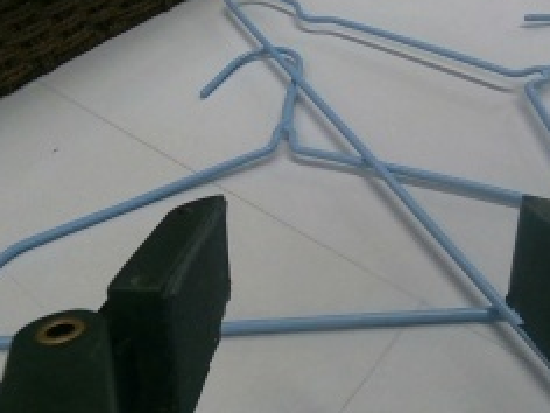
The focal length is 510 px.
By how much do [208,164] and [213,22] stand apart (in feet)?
0.492

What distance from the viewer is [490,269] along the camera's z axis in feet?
0.642

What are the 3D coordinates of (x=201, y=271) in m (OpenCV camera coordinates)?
(-0.011, 0.010, 0.083)

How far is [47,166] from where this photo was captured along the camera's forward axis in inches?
11.06

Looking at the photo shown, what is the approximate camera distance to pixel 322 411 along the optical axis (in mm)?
169

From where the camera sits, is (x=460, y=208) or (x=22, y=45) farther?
(x=22, y=45)

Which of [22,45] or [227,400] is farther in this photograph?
[22,45]

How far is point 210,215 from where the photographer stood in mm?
91

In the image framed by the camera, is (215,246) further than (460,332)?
No

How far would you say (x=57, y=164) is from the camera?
281 millimetres

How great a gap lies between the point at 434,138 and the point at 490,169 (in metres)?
0.033

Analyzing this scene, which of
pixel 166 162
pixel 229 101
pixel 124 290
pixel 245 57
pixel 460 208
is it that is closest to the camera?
pixel 124 290

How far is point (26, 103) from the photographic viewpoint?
1.067 feet

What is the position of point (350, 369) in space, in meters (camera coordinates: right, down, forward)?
(0.027, 0.058, 0.178)

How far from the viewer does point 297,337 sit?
190mm

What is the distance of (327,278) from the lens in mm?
205

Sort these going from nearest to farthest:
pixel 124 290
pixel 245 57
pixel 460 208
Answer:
1. pixel 124 290
2. pixel 460 208
3. pixel 245 57

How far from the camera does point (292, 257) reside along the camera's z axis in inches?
8.48

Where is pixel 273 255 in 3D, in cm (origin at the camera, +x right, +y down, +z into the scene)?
(0.0, 2.1, 21.8)

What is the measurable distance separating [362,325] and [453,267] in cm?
4.6

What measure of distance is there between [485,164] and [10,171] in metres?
0.246

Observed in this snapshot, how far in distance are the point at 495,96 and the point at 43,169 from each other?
246 millimetres

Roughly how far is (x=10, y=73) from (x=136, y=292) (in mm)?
309
